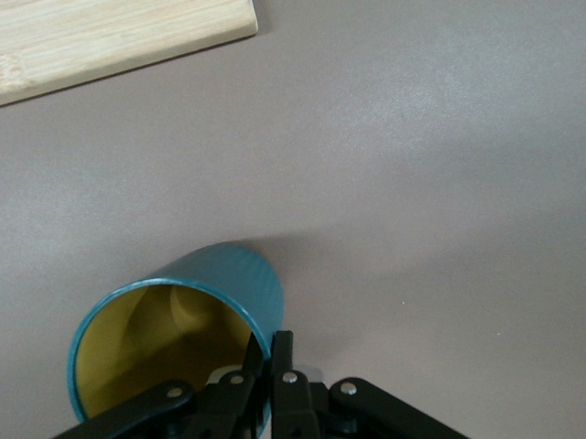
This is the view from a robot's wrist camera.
- Compared with the board at (111, 40), is the cup at (229, 283) farther from the camera? Write 1 for yes and 0 for no.
- 0
- Could you estimate how far the spot at (292, 322) is from the camera?
- Roughly 23.0 centimeters
- Is the spot at (391, 71) further back in the scene than the spot at (371, 400)? Write 1 for yes and 0 for no.
- 1
- Where along the depth axis is the spot at (142, 86), counting from the camera?
- Roughly 21.3 centimeters
- Please report the distance between the lens and the spot at (390, 156).
- Roughly 22.1 centimeters
- the depth at the spot at (191, 95)?
- Roughly 21.4 centimeters
